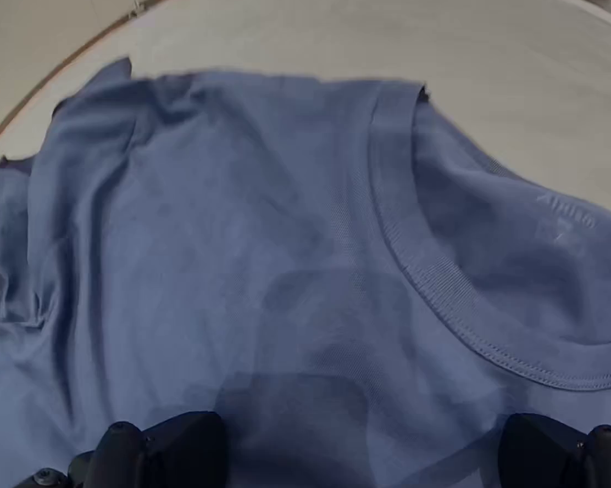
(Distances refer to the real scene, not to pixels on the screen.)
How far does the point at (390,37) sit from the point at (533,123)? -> Around 12.5 cm.
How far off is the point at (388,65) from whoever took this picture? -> Around 17.3 cm.
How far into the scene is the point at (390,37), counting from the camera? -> Around 19.7 cm.
